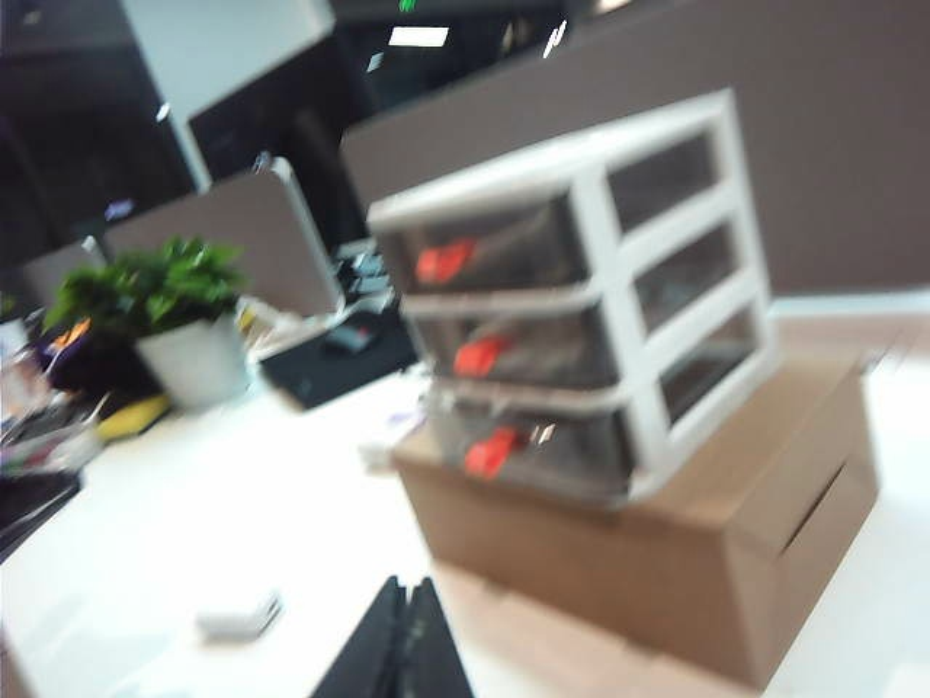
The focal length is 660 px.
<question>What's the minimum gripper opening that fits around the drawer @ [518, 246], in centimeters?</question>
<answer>3.5 cm wide.</answer>
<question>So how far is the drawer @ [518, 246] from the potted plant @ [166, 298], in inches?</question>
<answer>34.3 in</answer>
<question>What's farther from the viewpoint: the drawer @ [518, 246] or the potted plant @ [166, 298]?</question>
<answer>It would be the potted plant.</answer>
